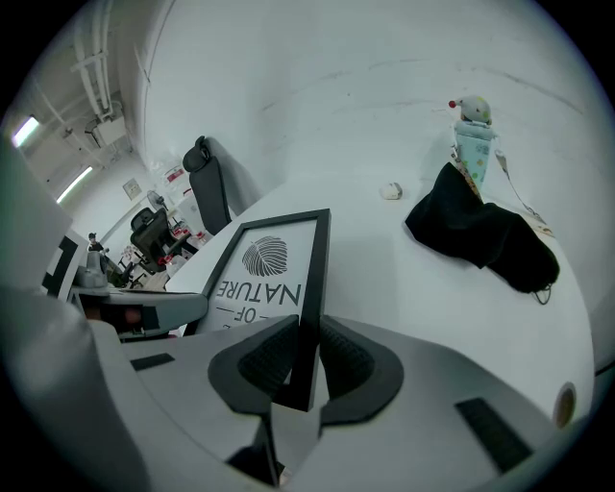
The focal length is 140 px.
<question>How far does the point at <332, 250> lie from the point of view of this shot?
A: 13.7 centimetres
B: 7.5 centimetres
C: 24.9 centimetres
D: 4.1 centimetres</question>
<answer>C</answer>
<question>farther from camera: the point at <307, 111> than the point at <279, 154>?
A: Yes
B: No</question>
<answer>B</answer>
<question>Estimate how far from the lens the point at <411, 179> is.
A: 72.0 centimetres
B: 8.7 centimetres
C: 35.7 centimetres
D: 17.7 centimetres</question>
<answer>C</answer>
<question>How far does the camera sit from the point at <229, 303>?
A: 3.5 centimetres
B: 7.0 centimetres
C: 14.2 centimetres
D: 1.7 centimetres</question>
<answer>C</answer>
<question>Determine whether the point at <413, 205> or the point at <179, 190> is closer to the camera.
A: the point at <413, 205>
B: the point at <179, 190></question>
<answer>A</answer>
